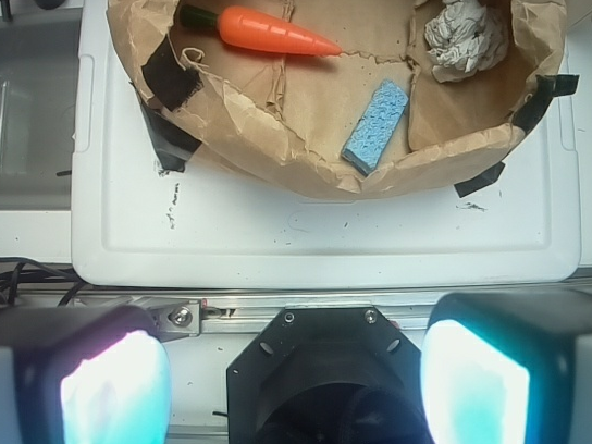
the blue sponge width (real): 2.6 centimetres.
length of the blue sponge: 6.7 centimetres.
the white lid distance from viewpoint: 27.8 centimetres.
the blue sponge camera distance: 26.4 centimetres.
